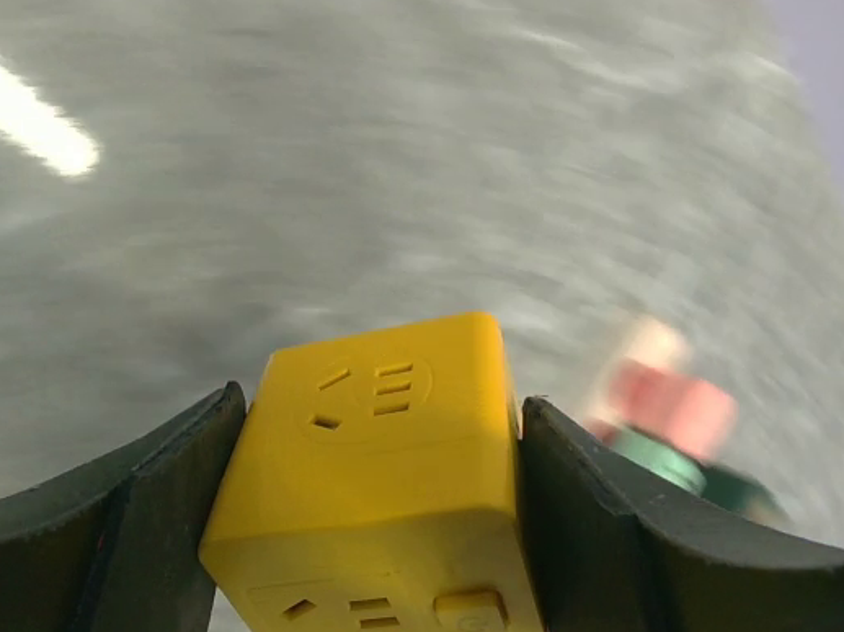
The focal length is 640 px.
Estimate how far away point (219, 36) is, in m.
0.254
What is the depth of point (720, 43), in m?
0.426
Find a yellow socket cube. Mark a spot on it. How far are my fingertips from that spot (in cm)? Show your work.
Where the fingertips would meet: pixel (385, 408), depth ~ 14.9 cm
Yellow socket cube: pixel (381, 510), depth ~ 10.3 cm
Forward = object depth - fingertip depth = 10.3 - 14.9 = -4.6 cm
Right of the fingertips ~ 0.1 cm
Down from the fingertips ~ 1.1 cm
Straight-line distance = sqrt(forward**2 + right**2 + down**2) = sqrt((-4.6)**2 + 0.1**2 + 1.1**2) = 4.7 cm
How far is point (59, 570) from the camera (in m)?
0.071
